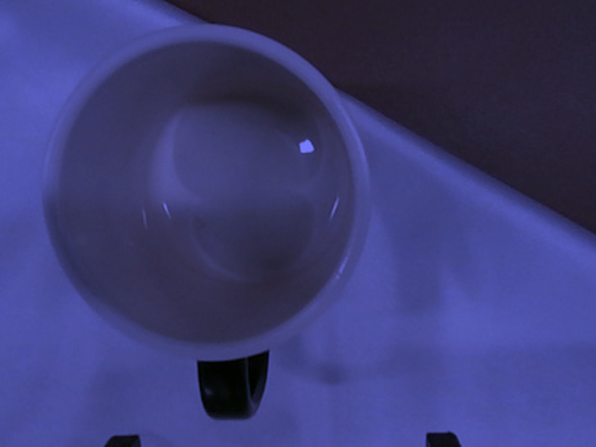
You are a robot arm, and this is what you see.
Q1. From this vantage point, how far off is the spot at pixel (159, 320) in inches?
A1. approx. 8.2 in

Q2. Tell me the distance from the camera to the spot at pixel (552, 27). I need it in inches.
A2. approx. 9.6 in

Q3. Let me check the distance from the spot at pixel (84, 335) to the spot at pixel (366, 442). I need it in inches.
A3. approx. 5.1 in

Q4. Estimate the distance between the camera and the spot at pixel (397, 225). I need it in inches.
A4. approx. 9.9 in

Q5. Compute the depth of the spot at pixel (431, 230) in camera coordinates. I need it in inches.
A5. approx. 9.8 in

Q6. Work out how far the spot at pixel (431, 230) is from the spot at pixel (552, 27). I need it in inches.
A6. approx. 3.8 in

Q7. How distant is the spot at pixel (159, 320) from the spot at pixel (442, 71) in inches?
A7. approx. 5.8 in

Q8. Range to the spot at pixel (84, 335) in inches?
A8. approx. 10.4 in

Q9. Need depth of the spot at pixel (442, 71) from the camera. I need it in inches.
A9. approx. 9.7 in

